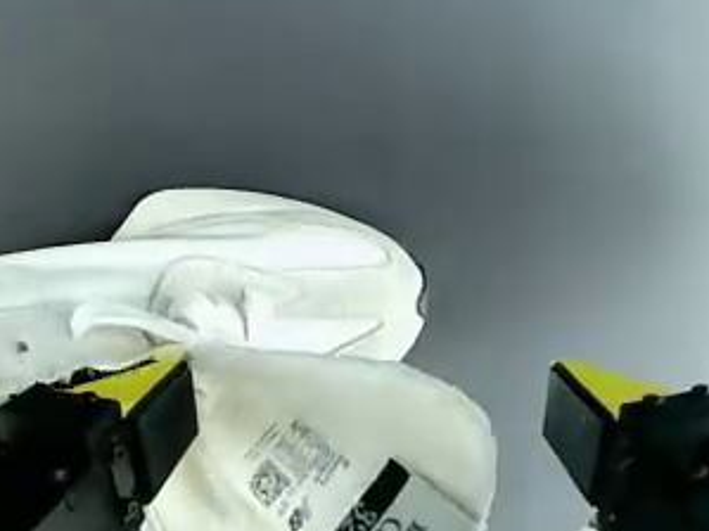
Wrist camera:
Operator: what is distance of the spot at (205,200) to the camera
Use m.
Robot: 0.195 m
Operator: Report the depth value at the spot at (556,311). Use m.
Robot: 0.353 m
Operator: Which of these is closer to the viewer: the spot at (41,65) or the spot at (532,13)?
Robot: the spot at (41,65)
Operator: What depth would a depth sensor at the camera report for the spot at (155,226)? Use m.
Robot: 0.187 m
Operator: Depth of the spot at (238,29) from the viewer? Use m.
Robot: 0.194 m
